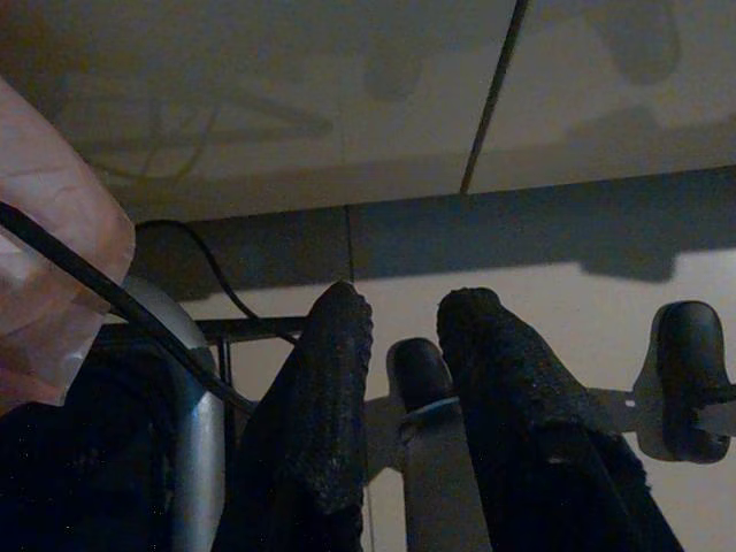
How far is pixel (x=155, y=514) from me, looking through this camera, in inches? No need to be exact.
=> 9 in.
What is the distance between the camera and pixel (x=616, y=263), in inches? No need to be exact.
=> 23 in.
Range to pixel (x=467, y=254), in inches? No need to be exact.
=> 24 in.
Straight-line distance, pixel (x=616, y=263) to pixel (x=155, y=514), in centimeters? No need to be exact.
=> 57 cm.
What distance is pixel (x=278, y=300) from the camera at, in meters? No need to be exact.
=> 0.64 m.
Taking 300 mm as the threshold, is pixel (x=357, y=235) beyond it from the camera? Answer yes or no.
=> Yes.
